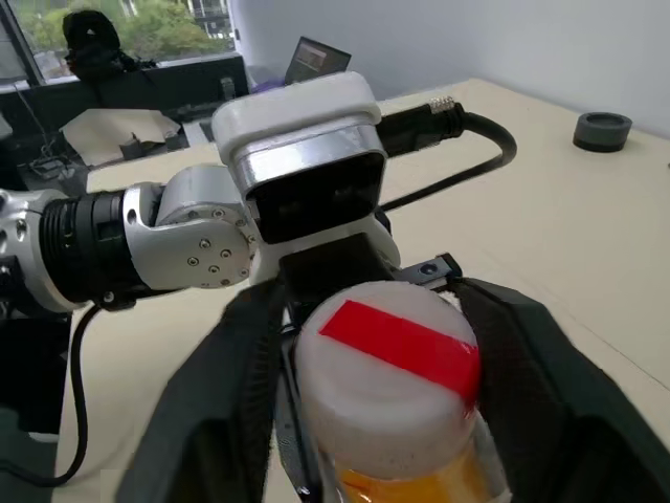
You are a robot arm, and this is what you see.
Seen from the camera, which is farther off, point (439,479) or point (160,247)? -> point (160,247)
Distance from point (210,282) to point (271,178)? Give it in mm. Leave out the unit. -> 137
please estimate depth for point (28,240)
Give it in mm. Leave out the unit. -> 204
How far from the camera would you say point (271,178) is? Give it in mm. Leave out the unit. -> 108
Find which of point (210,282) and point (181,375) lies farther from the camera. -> point (210,282)
